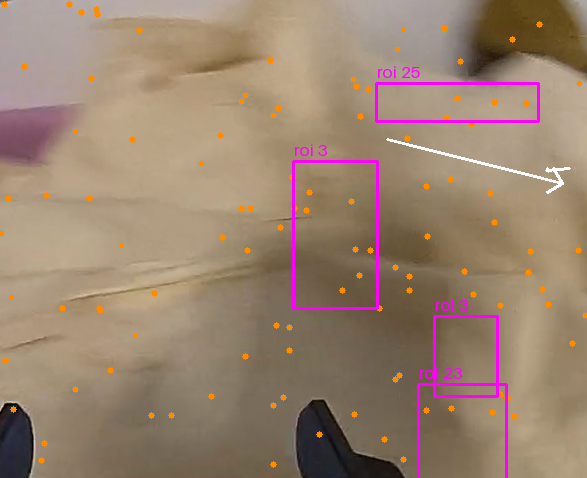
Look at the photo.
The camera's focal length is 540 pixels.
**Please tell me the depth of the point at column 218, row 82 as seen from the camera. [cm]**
28.2cm

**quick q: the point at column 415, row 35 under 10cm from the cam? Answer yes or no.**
no

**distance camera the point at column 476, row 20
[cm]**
23.2cm

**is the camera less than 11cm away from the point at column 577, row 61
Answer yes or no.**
no

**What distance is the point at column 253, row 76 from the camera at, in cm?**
28.0cm

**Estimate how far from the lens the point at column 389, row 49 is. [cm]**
25.3cm

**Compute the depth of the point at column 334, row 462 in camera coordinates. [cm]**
9.2cm

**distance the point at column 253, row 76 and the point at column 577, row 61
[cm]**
16.7cm

